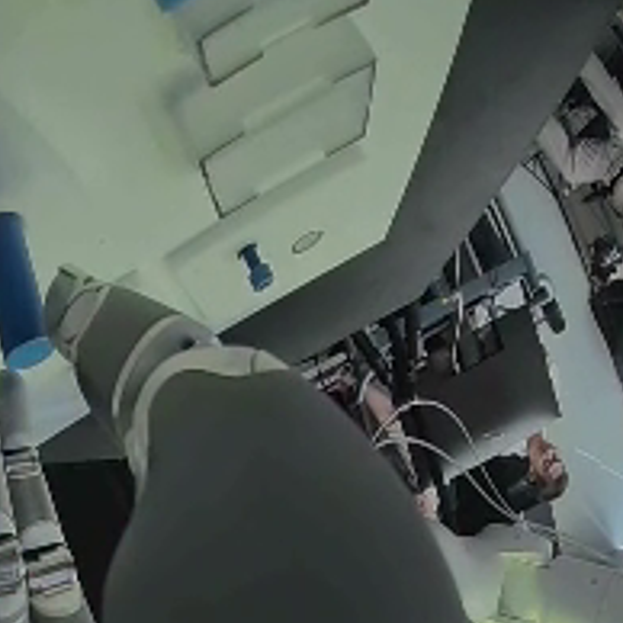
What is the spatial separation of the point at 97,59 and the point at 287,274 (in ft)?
0.741

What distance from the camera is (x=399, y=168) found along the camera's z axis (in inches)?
11.27

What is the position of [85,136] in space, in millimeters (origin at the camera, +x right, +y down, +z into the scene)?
(-67, -49, 126)

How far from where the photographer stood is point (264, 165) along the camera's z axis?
0.167 meters

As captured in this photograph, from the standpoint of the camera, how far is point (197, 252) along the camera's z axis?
22.0cm

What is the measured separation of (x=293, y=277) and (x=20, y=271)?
0.245 metres

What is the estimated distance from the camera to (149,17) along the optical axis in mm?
109

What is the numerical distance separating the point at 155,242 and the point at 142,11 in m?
0.107

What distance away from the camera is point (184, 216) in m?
0.198

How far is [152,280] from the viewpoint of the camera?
22.5cm

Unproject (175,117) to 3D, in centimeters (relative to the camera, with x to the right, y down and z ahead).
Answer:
(-4.3, -5.6, 14.5)

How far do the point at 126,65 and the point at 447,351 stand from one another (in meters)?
1.649

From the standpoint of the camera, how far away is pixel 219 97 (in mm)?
133

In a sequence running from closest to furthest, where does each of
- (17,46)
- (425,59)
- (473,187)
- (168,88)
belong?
(17,46) < (168,88) < (425,59) < (473,187)

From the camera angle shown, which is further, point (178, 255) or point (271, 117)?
point (178, 255)

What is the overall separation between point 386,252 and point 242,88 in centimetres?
33.0

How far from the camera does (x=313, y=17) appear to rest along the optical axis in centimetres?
12.8

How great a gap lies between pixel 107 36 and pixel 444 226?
423mm

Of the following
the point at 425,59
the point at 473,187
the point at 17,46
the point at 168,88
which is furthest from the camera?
the point at 473,187

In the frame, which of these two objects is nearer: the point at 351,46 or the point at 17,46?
the point at 17,46

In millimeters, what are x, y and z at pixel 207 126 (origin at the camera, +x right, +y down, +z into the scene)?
(-30, -49, 139)

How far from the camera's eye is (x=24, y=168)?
0.117 m

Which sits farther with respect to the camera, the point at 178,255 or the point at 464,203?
the point at 464,203
